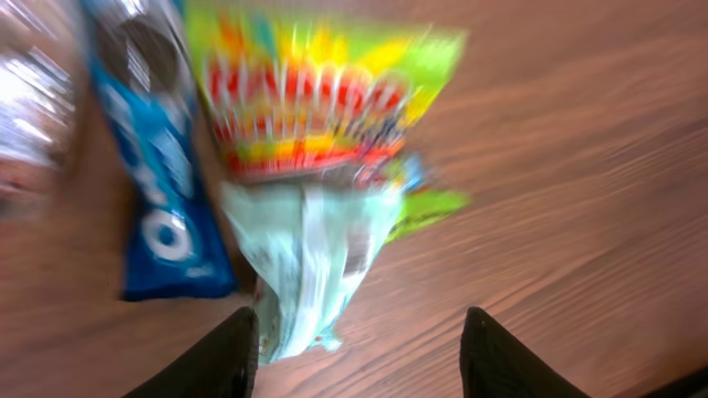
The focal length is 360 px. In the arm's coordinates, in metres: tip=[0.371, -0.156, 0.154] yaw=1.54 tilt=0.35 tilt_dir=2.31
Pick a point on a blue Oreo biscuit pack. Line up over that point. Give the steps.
Blue Oreo biscuit pack: pixel (144, 82)
Where the gripper would land: (301, 216)
Offset right in the picture ≈ -0.076 m
Offset up in the picture ≈ 0.072 m
Picture right, in the arm's axes = (cos(yaw), sin(yaw)) = (cos(1.54), sin(1.54)) = (0.031, 1.000)
Picture up, in the arm's axes = (-sin(yaw), cos(yaw)) = (-1.000, 0.031)
Move = offset right × picture right + offset up × picture up = -0.076 × (0.031, 1.000) + 0.072 × (-1.000, 0.031) = (-0.074, -0.074) m
Goal = tip + move = (0.371, -0.156) + (-0.074, -0.074) = (0.297, -0.230) m
Distance to move = √((-0.074)² + (-0.074)²) = 0.105 m
Lined up to begin with (within 0.02 m)? 0.105 ≥ 0.02, so no
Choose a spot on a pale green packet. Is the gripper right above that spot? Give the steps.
Pale green packet: pixel (311, 230)
Where the gripper would land: (301, 216)
Offset right in the picture ≈ 0.005 m
Offset up in the picture ≈ -0.009 m
Picture right, in the arm's axes = (cos(yaw), sin(yaw)) = (cos(1.54), sin(1.54)) = (0.031, 1.000)
Picture up, in the arm's axes = (-sin(yaw), cos(yaw)) = (-1.000, 0.031)
Move = offset right × picture right + offset up × picture up = 0.005 × (0.031, 1.000) + (-0.009) × (-1.000, 0.031) = (0.009, 0.005) m
Goal = tip + move = (0.371, -0.156) + (0.009, 0.005) = (0.380, -0.151) m
Distance to move = √(0.009² + 0.005²) = 0.010 m
Lined up (within 0.02 m)? 0.010 < 0.02, so yes
